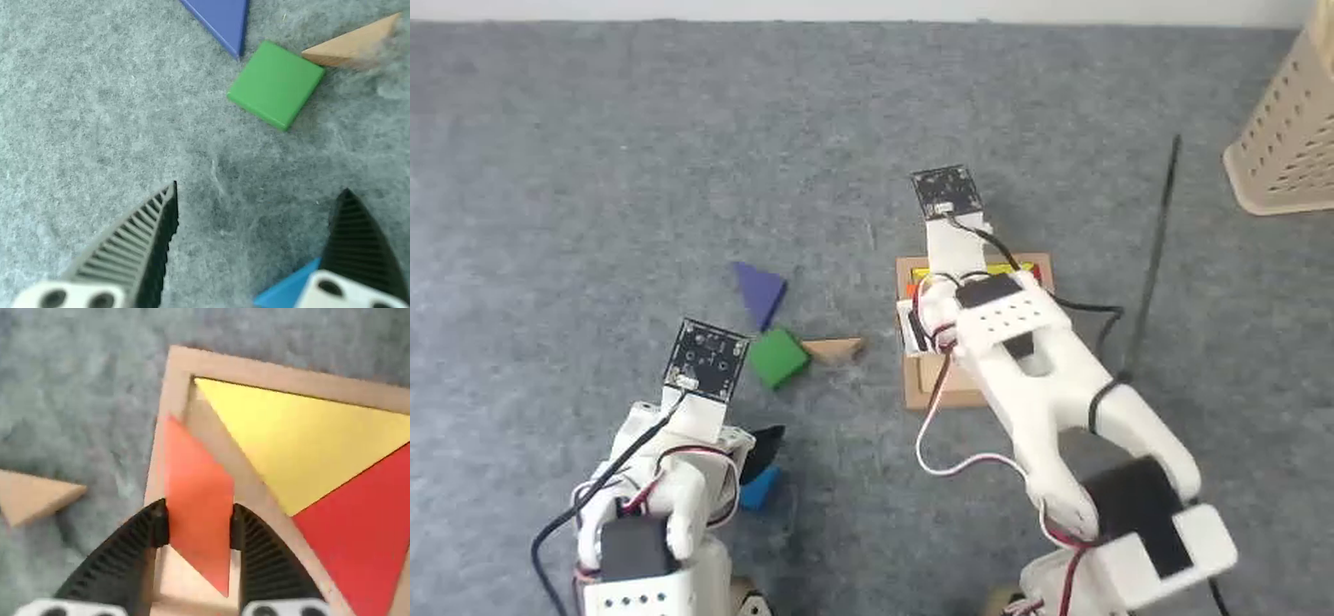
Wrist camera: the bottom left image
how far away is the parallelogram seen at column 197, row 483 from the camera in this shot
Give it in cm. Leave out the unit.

12.0

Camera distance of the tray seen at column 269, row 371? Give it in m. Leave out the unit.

0.118

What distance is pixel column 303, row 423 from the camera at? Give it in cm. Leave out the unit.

11.9

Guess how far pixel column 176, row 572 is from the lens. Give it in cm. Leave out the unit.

13.8

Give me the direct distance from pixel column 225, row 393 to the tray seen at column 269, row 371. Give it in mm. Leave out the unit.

19

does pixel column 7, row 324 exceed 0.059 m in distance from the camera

yes

